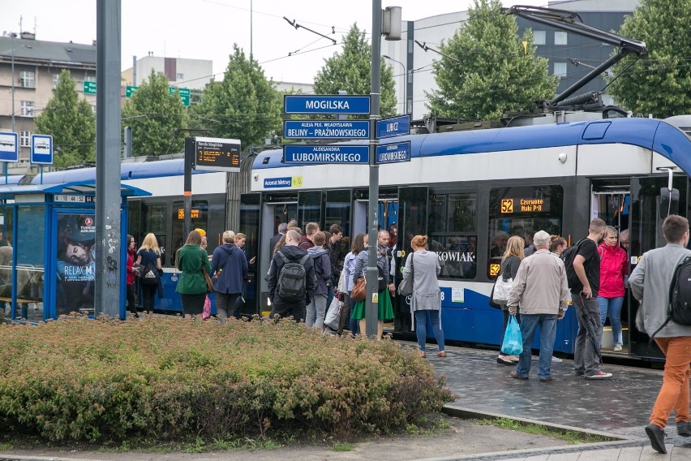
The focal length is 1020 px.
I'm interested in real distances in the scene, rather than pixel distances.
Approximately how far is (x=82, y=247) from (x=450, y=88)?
24056 millimetres

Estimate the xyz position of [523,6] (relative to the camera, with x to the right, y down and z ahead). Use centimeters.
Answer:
(273, -342, 1566)

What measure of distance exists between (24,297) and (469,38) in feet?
83.0

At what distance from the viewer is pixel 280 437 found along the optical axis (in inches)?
312

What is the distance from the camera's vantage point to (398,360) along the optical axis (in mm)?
8805

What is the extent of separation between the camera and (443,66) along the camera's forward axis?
37406 millimetres

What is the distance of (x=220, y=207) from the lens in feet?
64.8

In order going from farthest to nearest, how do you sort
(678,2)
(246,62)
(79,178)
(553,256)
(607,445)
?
(246,62) > (678,2) > (79,178) > (553,256) > (607,445)

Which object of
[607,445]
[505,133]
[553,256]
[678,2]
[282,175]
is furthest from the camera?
[678,2]

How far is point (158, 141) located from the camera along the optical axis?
170ft

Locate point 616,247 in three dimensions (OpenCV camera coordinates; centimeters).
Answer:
(341, 21, 1284)

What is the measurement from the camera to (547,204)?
13.3 metres

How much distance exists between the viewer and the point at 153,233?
21.8 meters

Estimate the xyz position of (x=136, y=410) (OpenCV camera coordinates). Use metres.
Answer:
(-1.57, 1.35, 7.68)

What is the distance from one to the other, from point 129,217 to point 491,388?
1356 centimetres

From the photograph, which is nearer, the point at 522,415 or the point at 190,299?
the point at 522,415

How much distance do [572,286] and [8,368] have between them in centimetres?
627

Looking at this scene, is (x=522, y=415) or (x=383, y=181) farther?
(x=383, y=181)

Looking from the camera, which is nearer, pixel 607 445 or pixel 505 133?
pixel 607 445

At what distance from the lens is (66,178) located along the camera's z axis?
84.7 feet

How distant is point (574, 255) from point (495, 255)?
230cm

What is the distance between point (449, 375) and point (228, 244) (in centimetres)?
485

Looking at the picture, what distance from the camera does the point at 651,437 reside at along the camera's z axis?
728 centimetres
